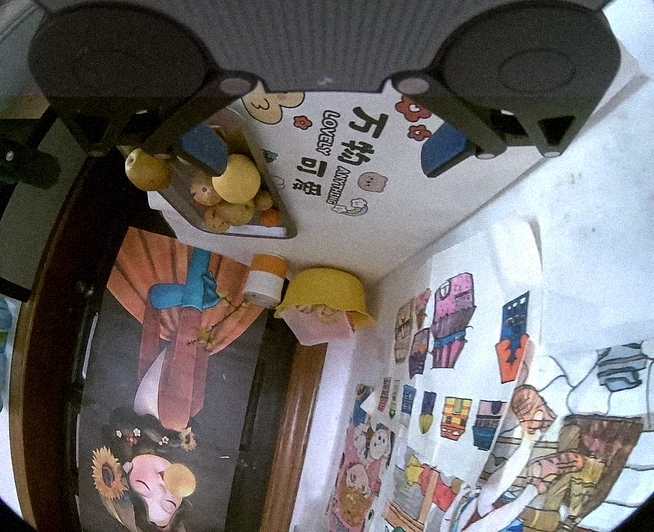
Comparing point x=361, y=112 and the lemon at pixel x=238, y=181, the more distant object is the lemon at pixel x=238, y=181.
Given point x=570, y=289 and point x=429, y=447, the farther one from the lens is point x=429, y=447.
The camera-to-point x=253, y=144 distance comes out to 293 mm.
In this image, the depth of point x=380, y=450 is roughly 407 mm.
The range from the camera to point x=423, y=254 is 471 mm.
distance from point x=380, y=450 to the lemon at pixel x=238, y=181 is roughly 450 mm
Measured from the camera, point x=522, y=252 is 234 mm away.
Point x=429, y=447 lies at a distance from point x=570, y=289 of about 226 mm.
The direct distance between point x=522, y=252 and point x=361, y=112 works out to 192 mm.
